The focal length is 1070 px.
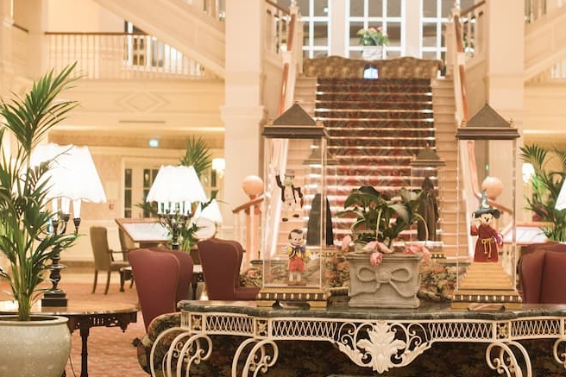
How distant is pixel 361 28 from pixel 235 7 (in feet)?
29.7

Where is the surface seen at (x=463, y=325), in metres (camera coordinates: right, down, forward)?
(0.88, 0.67, 5.18)

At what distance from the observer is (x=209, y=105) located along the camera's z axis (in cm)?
1693

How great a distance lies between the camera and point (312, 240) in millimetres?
5936

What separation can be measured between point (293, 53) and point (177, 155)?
531 centimetres

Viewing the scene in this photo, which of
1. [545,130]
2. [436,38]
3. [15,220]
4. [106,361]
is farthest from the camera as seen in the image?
[436,38]

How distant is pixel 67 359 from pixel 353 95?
421 inches

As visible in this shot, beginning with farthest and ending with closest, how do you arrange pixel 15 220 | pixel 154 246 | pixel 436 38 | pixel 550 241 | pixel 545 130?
pixel 436 38
pixel 545 130
pixel 154 246
pixel 550 241
pixel 15 220

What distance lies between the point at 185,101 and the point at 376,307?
1189 cm

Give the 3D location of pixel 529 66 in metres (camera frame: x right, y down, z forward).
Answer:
(3.45, -1.70, 14.74)

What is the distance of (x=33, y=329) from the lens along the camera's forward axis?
530cm

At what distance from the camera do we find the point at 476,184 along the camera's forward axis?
40.8ft

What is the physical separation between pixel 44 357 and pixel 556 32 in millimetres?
11069

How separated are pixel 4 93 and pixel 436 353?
11466mm

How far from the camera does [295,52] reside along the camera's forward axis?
15.3m

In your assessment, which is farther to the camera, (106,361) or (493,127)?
(106,361)

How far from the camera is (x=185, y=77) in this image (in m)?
17.0

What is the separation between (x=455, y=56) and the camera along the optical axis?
50.3ft

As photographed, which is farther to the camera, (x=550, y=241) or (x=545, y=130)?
(x=545, y=130)

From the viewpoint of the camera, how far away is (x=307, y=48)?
22.7 m

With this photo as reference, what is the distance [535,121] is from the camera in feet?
53.4

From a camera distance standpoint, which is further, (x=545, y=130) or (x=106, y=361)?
(x=545, y=130)

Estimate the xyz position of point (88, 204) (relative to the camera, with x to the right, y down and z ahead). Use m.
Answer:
(-3.49, 0.28, 19.56)
